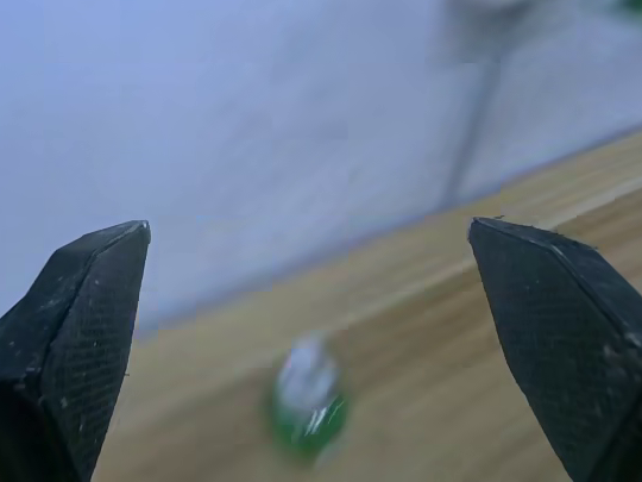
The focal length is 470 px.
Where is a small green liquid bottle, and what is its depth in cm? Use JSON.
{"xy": [310, 407], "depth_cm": 29.7}
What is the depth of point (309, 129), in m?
0.328
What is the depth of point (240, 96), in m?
0.289
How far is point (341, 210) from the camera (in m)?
0.395
